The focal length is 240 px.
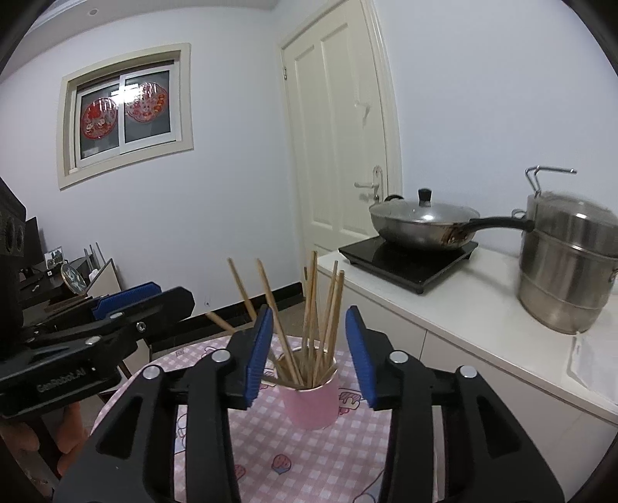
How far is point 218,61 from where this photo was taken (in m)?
1.194

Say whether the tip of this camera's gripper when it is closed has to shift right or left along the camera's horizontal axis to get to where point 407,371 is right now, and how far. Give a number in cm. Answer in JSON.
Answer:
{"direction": "right", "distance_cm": 3.4}

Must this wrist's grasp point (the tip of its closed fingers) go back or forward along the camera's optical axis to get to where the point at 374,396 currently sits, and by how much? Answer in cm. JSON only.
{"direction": "back", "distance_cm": 6.4}

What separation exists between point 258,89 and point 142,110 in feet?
2.793

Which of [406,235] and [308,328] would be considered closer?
[308,328]

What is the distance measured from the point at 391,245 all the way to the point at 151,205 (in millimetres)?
1420

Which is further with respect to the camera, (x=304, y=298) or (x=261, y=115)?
(x=304, y=298)

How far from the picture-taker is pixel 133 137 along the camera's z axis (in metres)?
1.154

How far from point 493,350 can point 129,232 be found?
1765mm

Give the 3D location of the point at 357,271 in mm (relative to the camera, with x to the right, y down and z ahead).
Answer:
(129, 49, 611)

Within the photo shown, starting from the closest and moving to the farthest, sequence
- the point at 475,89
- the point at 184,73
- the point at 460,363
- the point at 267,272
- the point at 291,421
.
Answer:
1. the point at 291,421
2. the point at 460,363
3. the point at 475,89
4. the point at 184,73
5. the point at 267,272

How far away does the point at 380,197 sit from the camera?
3.363 feet

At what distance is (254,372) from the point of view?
8.0 cm

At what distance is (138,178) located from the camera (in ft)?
3.890

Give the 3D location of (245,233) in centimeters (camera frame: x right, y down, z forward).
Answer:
(-44.8, -13.3, 165.5)

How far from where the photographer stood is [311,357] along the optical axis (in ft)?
0.983

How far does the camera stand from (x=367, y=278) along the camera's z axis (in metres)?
0.565

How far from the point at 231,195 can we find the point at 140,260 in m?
0.777

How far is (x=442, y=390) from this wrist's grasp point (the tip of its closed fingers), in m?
0.081

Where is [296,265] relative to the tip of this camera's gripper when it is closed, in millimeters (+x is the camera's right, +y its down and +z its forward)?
(-93, 68, 1806)

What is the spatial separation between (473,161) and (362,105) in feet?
1.908

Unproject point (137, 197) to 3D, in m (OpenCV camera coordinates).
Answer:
(-1.088, -0.346, 1.214)

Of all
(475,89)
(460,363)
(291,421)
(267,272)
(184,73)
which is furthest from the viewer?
(267,272)

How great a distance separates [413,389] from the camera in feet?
0.206

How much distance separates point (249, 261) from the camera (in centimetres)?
172.7

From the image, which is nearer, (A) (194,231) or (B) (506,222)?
(B) (506,222)

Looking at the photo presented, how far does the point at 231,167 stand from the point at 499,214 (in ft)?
4.969
